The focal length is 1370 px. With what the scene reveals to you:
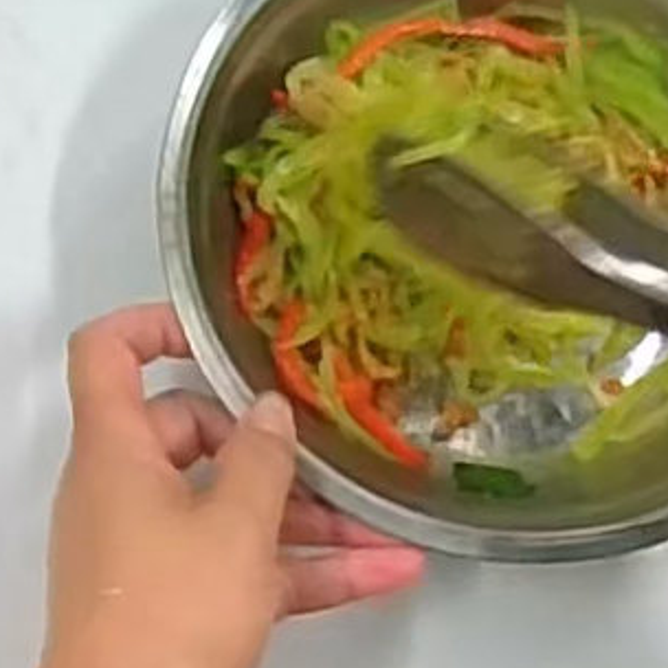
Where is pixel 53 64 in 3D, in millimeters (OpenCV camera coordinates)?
(-96, -93, 461)

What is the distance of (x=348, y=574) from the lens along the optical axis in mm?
383

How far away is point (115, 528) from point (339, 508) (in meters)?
0.081

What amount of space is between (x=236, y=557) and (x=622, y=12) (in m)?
0.231

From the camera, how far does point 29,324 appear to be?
0.442m

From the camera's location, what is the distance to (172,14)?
473 millimetres

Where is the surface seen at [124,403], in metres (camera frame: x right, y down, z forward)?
(-0.055, 0.018, 0.358)

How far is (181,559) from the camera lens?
1.055 ft

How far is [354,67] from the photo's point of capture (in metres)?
0.435

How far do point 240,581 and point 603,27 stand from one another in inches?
9.14

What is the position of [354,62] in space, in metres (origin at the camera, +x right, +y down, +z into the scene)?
(0.006, -0.086, 0.435)

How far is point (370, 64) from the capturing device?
43.5 cm

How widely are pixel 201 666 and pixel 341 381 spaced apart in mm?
136

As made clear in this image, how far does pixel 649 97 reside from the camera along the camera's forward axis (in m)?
0.462

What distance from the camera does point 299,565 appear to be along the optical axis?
0.381 meters

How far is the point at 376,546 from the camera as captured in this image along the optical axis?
1.277ft
